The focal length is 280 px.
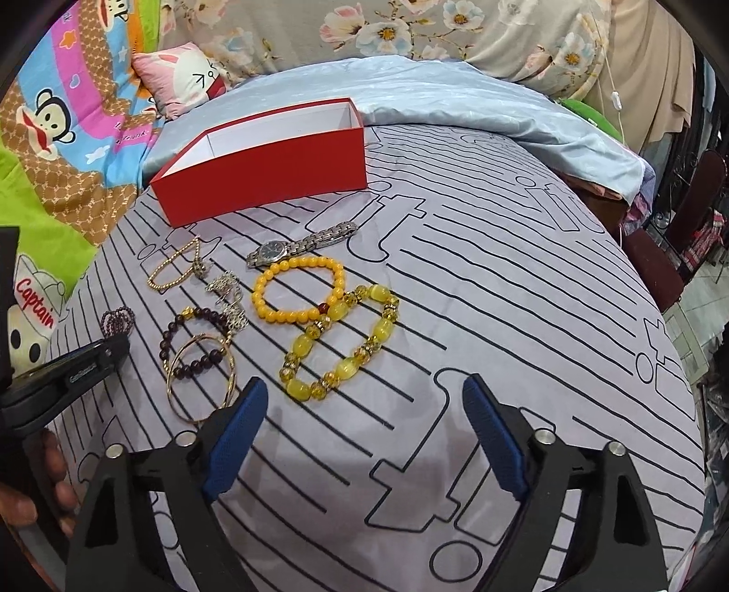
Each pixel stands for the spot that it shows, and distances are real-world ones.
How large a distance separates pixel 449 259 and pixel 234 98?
0.855 meters

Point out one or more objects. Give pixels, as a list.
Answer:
- yellow bracelet (339, 348)

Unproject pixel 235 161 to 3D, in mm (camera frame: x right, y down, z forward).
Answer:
(-120, -135, 217)

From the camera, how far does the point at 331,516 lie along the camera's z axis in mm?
105

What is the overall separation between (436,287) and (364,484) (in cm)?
13.0

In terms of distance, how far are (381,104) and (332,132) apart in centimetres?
24.9

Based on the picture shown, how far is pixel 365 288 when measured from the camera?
184mm

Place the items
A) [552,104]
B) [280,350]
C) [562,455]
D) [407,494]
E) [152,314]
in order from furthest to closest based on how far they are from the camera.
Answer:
1. [552,104]
2. [152,314]
3. [280,350]
4. [407,494]
5. [562,455]

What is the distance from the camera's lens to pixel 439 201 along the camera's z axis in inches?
9.64

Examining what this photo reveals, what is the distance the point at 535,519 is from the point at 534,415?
0.342ft

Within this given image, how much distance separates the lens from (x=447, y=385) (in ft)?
0.478

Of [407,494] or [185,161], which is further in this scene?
[185,161]

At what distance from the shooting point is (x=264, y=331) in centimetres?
17.5

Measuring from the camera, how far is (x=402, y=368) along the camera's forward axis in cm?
15.4

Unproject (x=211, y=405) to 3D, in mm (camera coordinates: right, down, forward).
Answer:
(-93, 59, 144)

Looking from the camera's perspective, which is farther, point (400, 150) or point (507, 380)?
point (400, 150)

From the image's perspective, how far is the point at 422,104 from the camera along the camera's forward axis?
39.4cm

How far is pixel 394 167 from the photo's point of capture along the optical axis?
29.1cm
